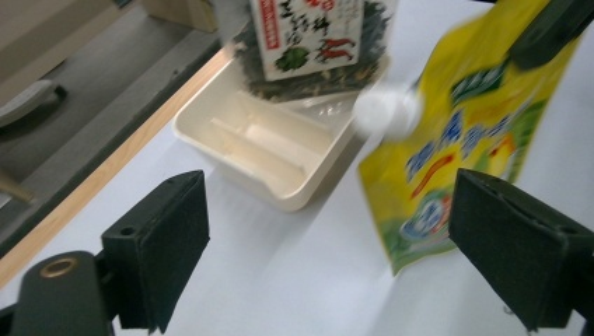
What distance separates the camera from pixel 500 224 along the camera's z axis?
0.076m

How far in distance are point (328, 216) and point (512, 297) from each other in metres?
0.244

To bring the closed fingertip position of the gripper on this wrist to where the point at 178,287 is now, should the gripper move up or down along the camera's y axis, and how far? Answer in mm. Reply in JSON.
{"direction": "down", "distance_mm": 23}

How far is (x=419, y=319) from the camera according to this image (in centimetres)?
25.4

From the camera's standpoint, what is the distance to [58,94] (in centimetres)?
155.0

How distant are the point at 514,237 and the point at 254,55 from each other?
0.278m

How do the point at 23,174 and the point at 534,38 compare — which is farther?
the point at 23,174

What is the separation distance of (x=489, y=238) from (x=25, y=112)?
1922 millimetres

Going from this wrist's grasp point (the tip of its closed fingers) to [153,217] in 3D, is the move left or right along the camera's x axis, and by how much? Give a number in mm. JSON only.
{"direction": "left", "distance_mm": 42}

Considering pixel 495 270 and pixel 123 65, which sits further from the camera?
pixel 123 65

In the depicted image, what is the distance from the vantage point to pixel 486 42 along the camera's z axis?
0.424ft

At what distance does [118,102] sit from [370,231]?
5.039 feet

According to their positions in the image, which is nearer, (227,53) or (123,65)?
(227,53)

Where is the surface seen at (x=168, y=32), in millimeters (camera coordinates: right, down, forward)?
(-727, -764, 1707)

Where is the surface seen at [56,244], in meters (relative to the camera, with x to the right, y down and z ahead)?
(-0.285, 0.090, 0.356)

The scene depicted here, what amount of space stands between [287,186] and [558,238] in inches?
10.89

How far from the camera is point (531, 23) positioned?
0.131m

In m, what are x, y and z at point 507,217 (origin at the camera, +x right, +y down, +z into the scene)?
(0.051, 0.012, 0.074)

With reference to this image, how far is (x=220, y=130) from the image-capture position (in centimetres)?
33.9

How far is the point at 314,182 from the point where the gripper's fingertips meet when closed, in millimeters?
192

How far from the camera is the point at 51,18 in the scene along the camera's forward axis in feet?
3.534

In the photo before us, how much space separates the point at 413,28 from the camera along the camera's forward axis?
44.6 cm

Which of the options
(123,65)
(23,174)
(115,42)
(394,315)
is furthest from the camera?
(115,42)

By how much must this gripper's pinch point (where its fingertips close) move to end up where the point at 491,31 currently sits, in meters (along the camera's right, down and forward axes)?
(0.071, -0.065, 0.013)

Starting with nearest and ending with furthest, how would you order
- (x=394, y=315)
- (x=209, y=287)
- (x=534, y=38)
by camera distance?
(x=534, y=38), (x=394, y=315), (x=209, y=287)

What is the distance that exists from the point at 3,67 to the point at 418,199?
1.405 metres

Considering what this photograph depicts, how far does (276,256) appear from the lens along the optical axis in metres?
0.304
